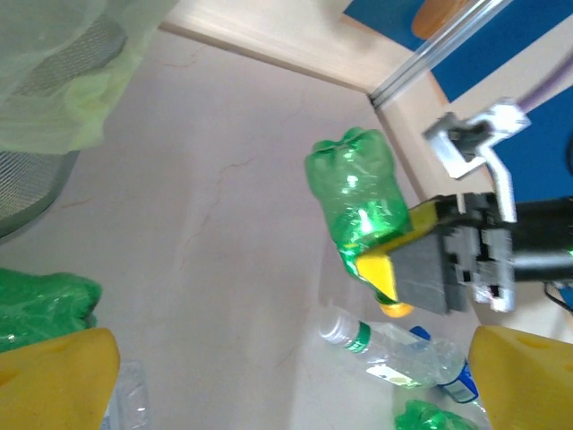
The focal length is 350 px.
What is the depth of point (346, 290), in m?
0.491
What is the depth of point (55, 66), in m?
0.145
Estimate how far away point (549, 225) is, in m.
0.218
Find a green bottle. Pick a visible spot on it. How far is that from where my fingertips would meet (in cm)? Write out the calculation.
Where the fingertips would meet: at (292, 345), depth: about 9.4 cm
Green bottle: at (351, 179), depth: about 23.9 cm
Forward = object depth - fingertip depth = 23.9 - 9.4 = 14.5 cm
Right of the fingertips: about 4.2 cm
Down from the fingertips: about -5.9 cm
Straight-line distance = sqrt(forward^2 + right^2 + down^2) = sqrt(14.5^2 + 4.2^2 + (-5.9)^2) = 16.2 cm
